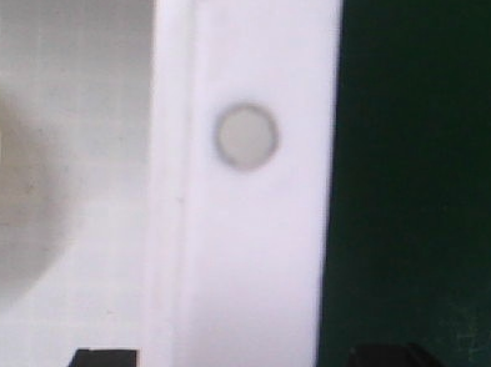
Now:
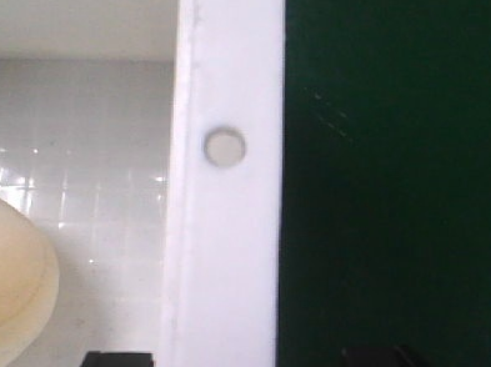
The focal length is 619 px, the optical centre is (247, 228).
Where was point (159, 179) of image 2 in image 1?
[114, 25]
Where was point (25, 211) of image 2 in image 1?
out of view
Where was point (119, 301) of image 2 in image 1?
[72, 165]
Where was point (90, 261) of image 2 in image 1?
[35, 118]
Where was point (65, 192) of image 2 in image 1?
[0, 33]
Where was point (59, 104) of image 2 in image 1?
out of view
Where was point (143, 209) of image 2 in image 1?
[95, 58]
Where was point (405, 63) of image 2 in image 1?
out of view
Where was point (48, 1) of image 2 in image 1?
out of view
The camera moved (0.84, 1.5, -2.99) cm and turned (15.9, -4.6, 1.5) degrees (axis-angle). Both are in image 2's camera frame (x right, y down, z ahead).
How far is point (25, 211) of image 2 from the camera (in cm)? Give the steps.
Same point in image 1: out of view, so can't triangulate
Depth by eye ≈ 31.8 cm
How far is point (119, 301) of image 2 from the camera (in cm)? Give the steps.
Same point in image 1: (72, 165)
Lens distortion: small
Without the rotation = (72, 165) rotated by (-15.9, 4.6, -1.5) degrees = (124, 342)
Parallax in y = 342 − 301 = 41 px
Pixels from centre = 342 − 228 = 114 px
Depth = (focal length × move down − pixels from centre × move ahead) / parallax = (619 × 1.5 − 114 × (-2.99)) / 41 = (928.5 − (-340.86)) / 41 = 1269.36 / 41 = 31.0 cm
